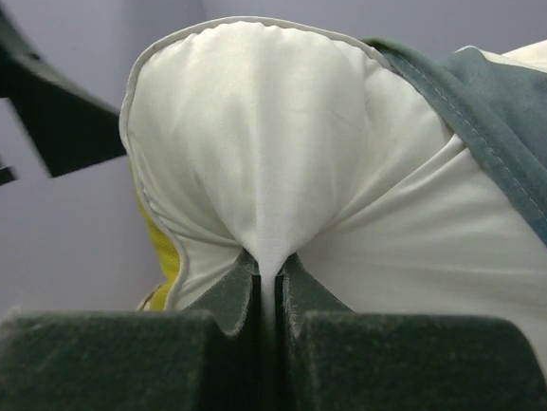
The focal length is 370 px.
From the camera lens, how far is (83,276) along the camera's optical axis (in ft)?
2.057

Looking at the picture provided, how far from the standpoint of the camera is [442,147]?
0.180 metres

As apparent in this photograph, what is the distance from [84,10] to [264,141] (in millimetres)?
685

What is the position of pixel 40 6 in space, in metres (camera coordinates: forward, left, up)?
(0.592, 0.376, 0.321)

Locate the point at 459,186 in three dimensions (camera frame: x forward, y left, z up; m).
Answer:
(0.175, -0.088, 0.009)

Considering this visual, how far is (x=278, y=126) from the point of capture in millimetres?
133

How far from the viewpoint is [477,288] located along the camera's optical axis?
0.169 m

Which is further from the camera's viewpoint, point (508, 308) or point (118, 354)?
point (508, 308)

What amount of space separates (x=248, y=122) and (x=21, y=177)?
1.885 ft

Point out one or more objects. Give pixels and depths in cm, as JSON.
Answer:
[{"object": "white pillow", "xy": [247, 117], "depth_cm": 13.2}]

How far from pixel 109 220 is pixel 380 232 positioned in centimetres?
60.0

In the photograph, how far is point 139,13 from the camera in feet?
2.346

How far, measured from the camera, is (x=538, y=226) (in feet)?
0.563

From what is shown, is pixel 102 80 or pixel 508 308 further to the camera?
pixel 102 80

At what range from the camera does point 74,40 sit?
0.628m

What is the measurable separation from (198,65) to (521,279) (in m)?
0.171

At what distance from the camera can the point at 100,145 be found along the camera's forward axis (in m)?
0.202

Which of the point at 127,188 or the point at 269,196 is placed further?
the point at 127,188
